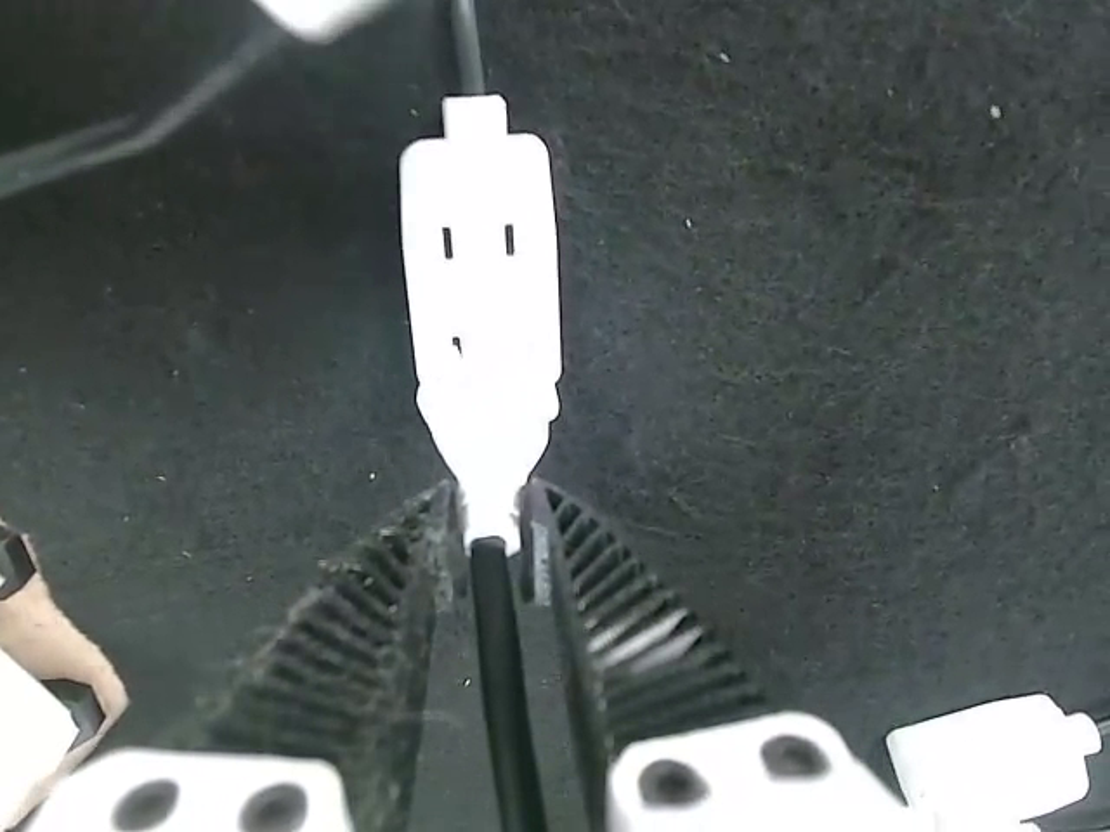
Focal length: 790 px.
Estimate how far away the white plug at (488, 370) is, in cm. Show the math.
Real size: about 8.3 cm
Endpoints: (470, 98), (499, 535)
Apparent size = sqrt((499 - 470)^2 + (535 - 98)^2) = 438 px
Distance from the camera = focal length * real size / apparent size = 790 * 8.3 / 438 = 15.0 cm
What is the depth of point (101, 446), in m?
0.19
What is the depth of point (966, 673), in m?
0.23
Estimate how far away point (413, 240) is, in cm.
14.5
